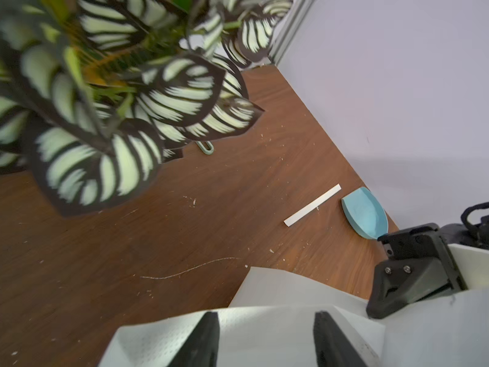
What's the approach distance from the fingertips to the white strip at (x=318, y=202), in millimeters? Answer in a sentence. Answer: The approach depth from the fingertips to the white strip at (x=318, y=202) is about 373 mm.
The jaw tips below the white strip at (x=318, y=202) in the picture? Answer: Yes.
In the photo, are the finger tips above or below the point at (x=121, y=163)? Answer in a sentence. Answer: The finger tips appear below the point at (x=121, y=163) in the photo.
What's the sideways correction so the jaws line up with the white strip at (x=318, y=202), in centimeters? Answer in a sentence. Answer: Lining my fingers up with the white strip at (x=318, y=202) takes a sideways move of 12.3 cm to the right.
